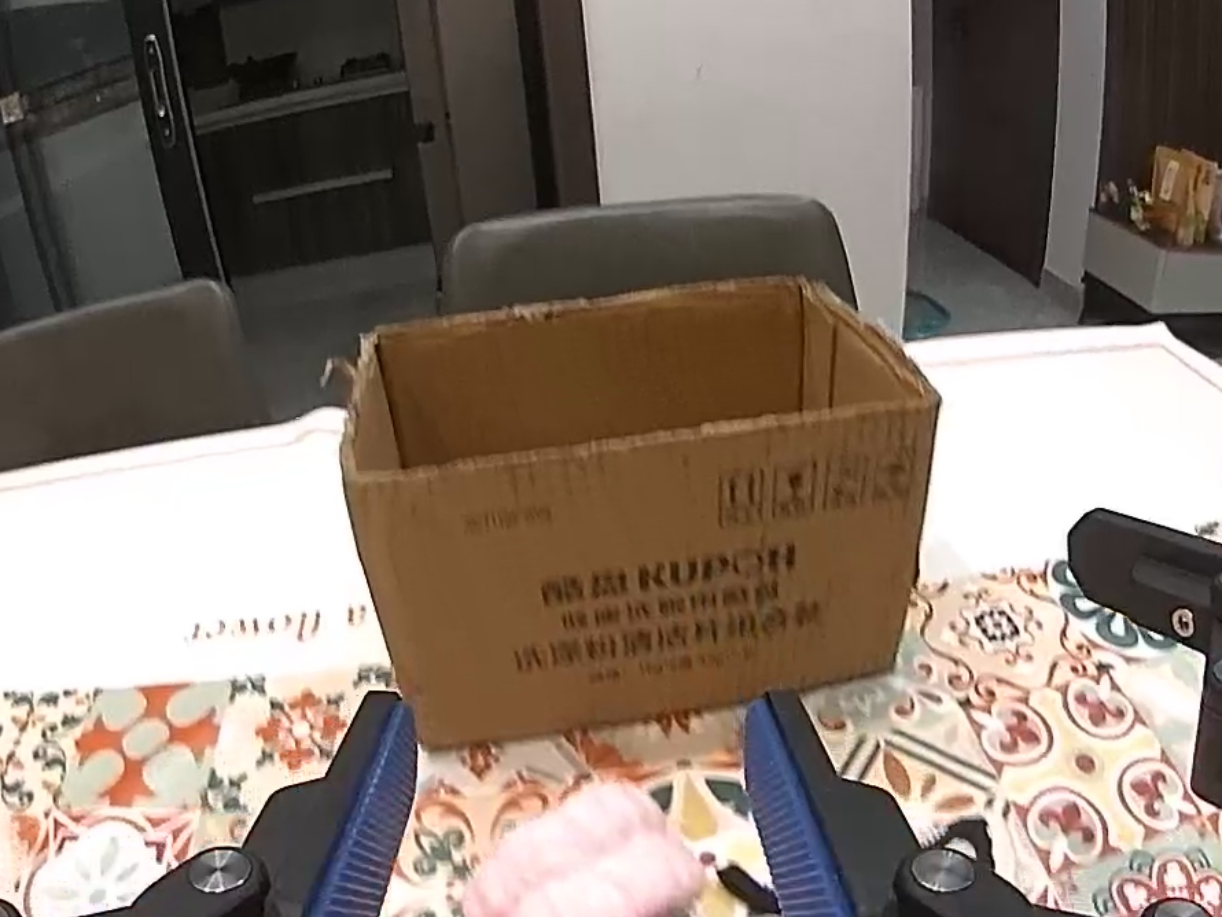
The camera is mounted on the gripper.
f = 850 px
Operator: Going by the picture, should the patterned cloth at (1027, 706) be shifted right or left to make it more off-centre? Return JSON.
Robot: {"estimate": "right"}
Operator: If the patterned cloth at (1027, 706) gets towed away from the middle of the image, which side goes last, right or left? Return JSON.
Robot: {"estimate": "left"}
